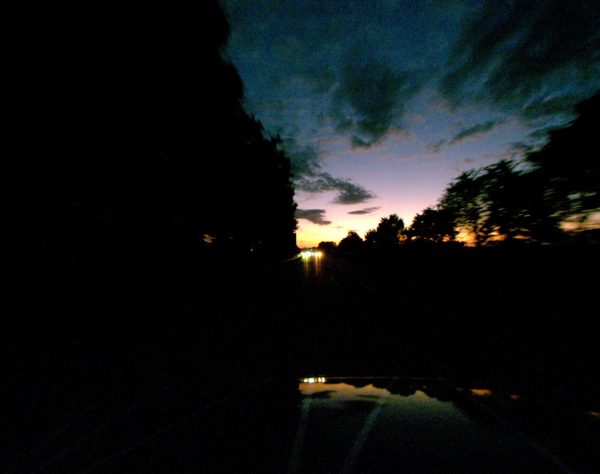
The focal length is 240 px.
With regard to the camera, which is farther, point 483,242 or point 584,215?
point 483,242

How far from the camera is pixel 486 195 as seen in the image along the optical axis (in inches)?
1077

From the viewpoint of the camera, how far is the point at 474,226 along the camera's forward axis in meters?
26.6

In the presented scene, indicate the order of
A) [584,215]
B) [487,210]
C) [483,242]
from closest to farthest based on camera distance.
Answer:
1. [584,215]
2. [487,210]
3. [483,242]

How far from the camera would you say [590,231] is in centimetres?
1863

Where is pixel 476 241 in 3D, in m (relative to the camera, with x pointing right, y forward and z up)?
(22.75, 30.02, -0.58)

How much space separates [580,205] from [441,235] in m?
19.6

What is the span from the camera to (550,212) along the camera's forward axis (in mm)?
21376

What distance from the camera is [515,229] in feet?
90.8

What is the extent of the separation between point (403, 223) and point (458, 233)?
25834 millimetres

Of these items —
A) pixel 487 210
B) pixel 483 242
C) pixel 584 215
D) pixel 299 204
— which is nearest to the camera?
pixel 584 215

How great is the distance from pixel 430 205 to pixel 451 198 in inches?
261

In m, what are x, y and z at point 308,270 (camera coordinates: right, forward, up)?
(0.78, 21.43, -2.95)

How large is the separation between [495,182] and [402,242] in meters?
37.1

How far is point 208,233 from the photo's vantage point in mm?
15322

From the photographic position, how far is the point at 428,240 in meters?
47.0

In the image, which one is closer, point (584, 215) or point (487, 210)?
point (584, 215)

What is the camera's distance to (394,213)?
63.8 m

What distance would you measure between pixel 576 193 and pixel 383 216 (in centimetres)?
4829

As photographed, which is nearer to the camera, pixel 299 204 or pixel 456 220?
pixel 456 220

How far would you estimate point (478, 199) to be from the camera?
99.6 feet

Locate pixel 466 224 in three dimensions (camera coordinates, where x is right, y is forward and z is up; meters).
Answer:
(22.27, 31.53, 1.64)

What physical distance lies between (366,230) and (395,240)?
16.3 m
